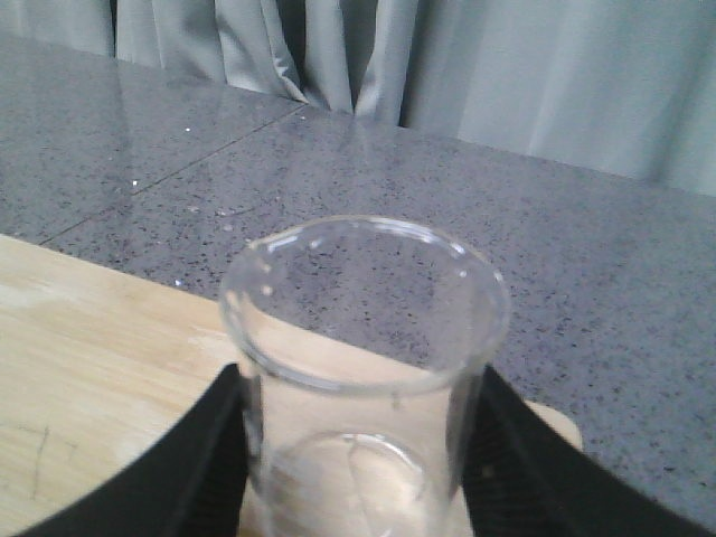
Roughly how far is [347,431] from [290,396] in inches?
0.49

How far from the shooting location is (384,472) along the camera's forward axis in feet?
0.35

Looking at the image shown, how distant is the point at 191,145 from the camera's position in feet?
1.18

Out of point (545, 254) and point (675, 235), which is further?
point (675, 235)

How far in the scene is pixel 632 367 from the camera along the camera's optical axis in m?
0.22

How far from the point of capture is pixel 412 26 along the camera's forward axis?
44.0 cm

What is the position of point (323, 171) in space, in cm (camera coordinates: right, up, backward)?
(-2.5, 5.5, -35.8)

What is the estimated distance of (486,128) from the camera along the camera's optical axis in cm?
48.5

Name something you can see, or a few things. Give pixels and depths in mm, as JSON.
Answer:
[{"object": "board", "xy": [101, 358], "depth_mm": 155}]

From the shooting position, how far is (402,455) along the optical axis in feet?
0.35

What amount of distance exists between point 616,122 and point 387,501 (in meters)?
0.41

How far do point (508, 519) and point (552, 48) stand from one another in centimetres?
42.1

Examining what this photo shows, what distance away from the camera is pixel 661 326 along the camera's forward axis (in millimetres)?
251

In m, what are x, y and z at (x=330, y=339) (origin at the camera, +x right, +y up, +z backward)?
(-0.007, -0.019, -0.125)

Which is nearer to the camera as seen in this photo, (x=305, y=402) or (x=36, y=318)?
(x=305, y=402)

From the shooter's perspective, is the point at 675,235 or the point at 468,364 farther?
the point at 675,235

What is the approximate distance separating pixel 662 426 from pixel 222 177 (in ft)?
0.83

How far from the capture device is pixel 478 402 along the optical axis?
3.92 inches
